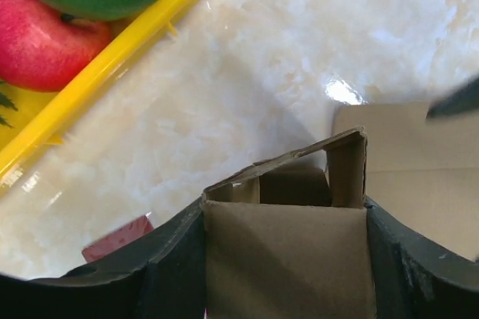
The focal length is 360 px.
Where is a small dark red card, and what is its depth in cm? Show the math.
Position in the image: (107, 244)
Opposite edges: (84, 256), (149, 222)
Size in the image = √((149 - 84)² + (256 - 222)²) = 73 px
True size ≈ 6.0 cm
Distance from the camera = focal length · true size / size in the image = 360 · 6.0 / 73 = 29.6 cm
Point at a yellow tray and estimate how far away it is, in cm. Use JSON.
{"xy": [44, 117], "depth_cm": 22.8}
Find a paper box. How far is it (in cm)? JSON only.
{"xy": [291, 300], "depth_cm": 11.9}
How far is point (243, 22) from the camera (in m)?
0.302
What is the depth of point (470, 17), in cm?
32.2
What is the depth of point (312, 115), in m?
0.309
